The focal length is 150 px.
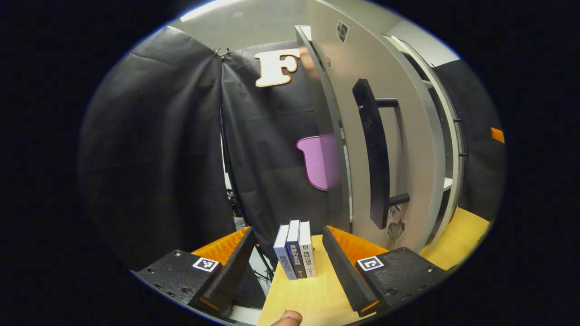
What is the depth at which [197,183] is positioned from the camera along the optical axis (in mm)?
481

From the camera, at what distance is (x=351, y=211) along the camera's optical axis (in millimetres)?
327

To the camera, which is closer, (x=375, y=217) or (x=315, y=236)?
(x=375, y=217)

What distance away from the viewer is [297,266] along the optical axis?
407mm

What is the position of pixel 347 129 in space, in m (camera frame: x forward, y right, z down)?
(0.273, 0.121, -0.085)

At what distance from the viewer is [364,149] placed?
21.4 cm

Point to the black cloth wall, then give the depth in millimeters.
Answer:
(172, 149), 376 millimeters

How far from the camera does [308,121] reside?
62.1 centimetres

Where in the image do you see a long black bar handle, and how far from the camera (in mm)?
[374,154], 103 mm

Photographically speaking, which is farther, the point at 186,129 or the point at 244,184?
the point at 244,184

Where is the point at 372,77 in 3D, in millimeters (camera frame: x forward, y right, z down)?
(110, 90, -109)

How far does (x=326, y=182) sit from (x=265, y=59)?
2.643ft

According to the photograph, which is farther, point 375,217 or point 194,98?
point 194,98

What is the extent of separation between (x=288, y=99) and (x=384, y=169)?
24.96 inches

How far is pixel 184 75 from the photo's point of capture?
365mm

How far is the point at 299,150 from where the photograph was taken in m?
0.658

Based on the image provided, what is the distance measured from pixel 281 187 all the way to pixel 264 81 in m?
0.607

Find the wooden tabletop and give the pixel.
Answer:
(308, 294)

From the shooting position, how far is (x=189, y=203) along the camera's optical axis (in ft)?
1.411

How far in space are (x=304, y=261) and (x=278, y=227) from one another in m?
0.353
